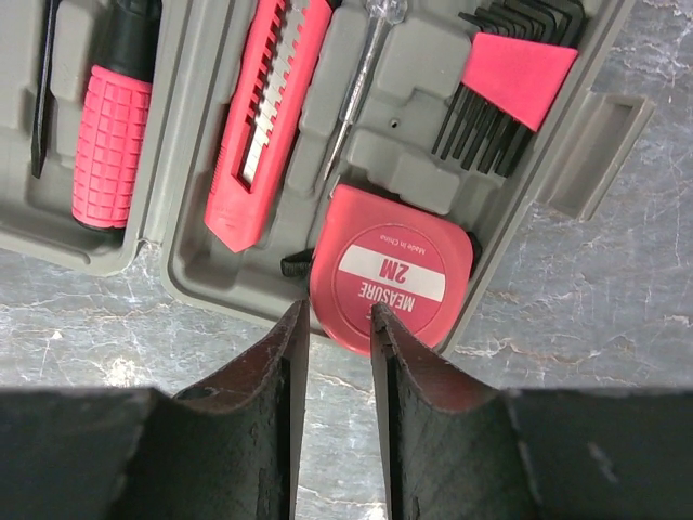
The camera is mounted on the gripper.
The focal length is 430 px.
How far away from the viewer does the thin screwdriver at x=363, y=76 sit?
5.7 inches.

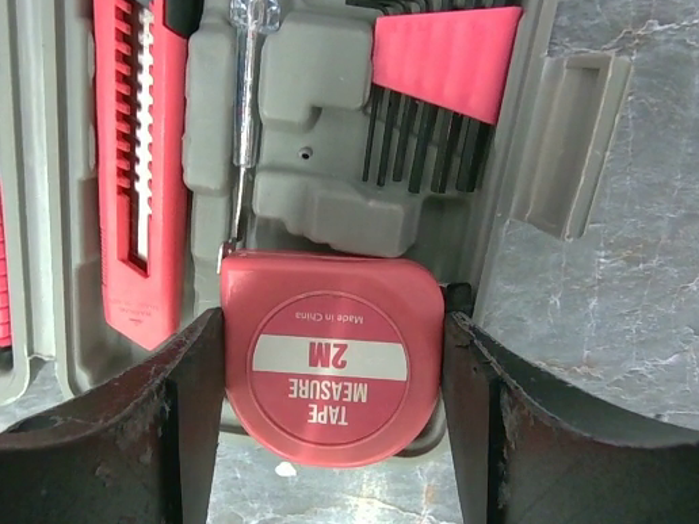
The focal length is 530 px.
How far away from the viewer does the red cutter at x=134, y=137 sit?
5.5 inches.

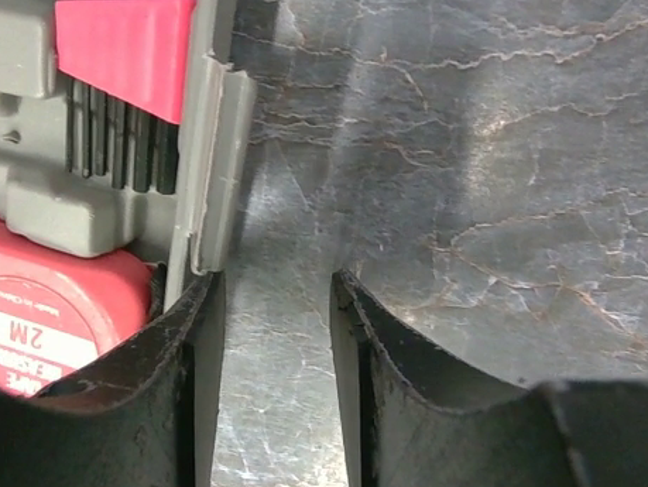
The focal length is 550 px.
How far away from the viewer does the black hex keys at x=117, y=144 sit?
5.2 inches.

